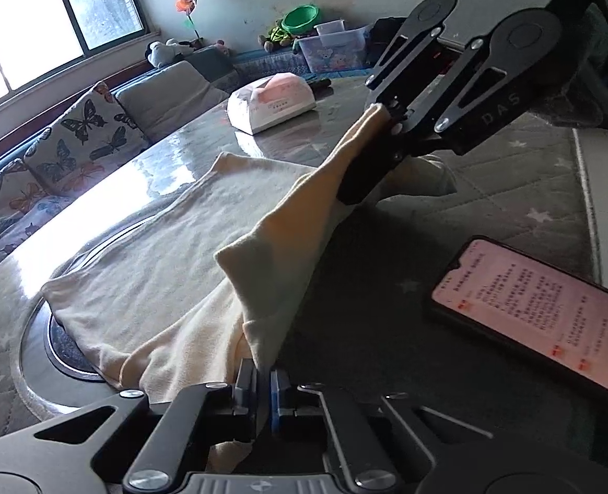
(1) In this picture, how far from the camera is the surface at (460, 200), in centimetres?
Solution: ~31.3cm.
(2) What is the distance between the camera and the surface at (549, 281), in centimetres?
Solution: ~20.5cm.
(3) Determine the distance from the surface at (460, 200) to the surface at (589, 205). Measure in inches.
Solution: ~4.8in.
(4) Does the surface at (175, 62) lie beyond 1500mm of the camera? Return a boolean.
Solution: True
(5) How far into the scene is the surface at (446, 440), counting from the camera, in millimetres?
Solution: ~79mm.
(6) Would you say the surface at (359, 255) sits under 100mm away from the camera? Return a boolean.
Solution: False
